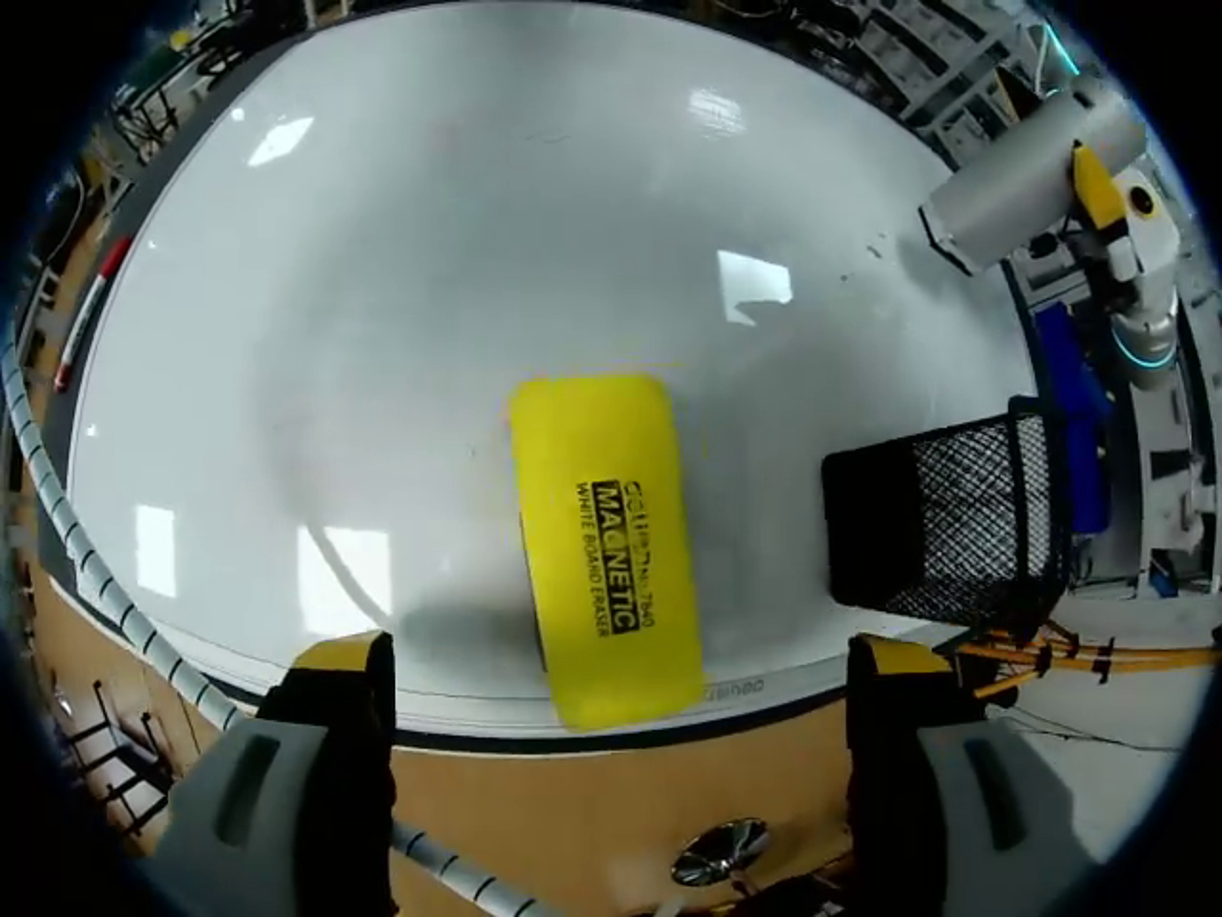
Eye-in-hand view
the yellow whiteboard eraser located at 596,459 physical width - 48mm
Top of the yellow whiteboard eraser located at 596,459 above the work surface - 27mm
